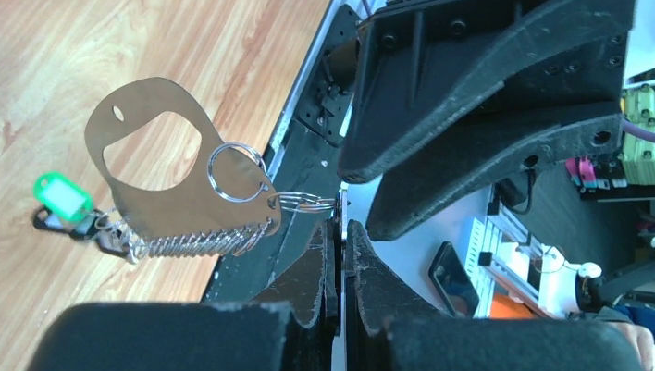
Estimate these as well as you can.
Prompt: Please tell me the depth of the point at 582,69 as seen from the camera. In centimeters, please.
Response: 15.8 cm

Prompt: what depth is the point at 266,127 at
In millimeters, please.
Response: 473 mm

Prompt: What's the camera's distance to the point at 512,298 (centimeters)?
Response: 88.8 cm

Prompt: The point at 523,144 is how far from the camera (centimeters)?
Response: 16.6 cm

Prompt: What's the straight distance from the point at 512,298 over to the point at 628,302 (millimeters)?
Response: 365 mm

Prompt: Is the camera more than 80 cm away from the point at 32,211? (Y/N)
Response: N

